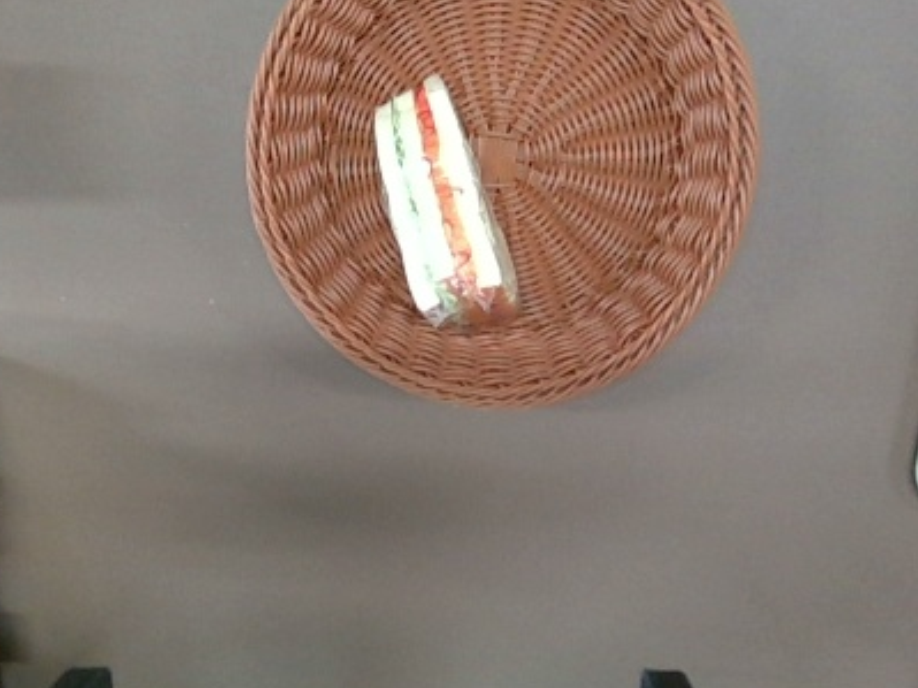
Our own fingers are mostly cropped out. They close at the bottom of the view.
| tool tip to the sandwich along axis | 13 in. |
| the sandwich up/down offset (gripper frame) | Up by 4 in. |
